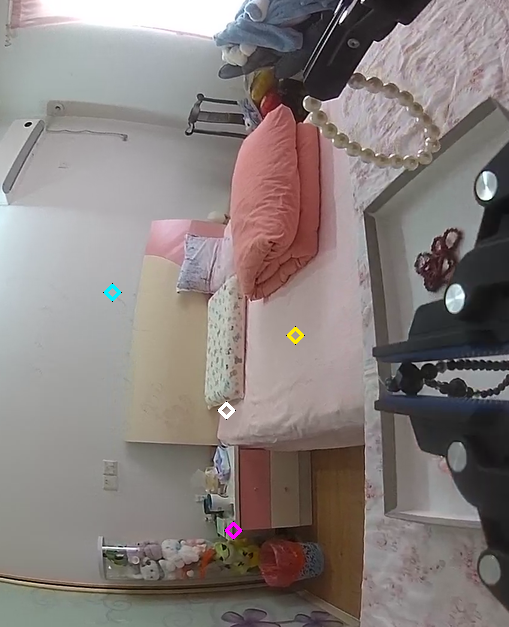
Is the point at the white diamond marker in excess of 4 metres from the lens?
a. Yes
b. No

b.

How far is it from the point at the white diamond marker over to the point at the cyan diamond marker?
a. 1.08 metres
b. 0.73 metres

a.

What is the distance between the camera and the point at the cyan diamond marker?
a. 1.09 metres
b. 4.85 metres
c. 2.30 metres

c.

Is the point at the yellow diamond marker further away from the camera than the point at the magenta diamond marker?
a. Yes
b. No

b.

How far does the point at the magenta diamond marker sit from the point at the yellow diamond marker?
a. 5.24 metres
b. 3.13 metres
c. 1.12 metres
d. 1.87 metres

c.

